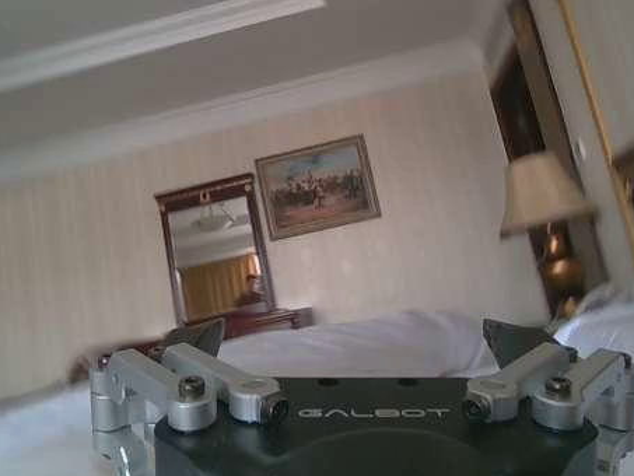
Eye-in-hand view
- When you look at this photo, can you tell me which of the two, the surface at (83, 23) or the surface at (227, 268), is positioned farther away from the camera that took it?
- the surface at (227, 268)
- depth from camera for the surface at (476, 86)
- roughly 359 cm
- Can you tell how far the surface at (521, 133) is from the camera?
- roughly 338 cm
